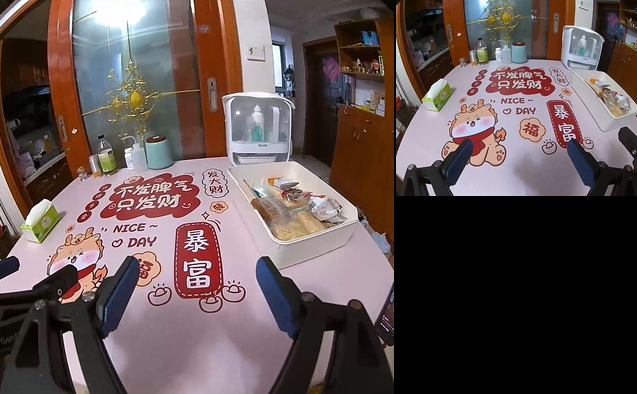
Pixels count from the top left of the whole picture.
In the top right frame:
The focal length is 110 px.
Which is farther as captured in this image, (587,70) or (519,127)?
(587,70)

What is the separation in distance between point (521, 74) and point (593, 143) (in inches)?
18.98

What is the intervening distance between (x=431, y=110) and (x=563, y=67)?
80.8 cm

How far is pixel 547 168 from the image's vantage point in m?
0.23

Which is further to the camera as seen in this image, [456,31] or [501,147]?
[456,31]

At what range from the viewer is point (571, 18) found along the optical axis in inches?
22.65

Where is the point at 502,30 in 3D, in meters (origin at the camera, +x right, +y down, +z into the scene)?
(-0.103, -0.492, 0.698)

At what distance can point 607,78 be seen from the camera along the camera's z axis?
18.18 inches

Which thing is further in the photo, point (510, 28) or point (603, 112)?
point (510, 28)

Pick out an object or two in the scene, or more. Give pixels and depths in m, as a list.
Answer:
- table (523, 185): 0.203 m
- white appliance (582, 51): 0.594 m
- green tissue box (437, 96): 0.387 m
- teal canister (519, 53): 0.689 m

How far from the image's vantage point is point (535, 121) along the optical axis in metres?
0.36

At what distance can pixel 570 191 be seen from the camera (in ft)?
0.57

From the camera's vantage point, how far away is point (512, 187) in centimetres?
19.9

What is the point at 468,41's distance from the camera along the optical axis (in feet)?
2.39

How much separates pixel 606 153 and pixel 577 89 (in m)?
0.30

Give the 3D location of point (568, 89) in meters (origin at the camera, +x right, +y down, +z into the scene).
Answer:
(0.248, -0.046, 0.496)

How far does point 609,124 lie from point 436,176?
1.373 ft

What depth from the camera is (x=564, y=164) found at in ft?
0.78
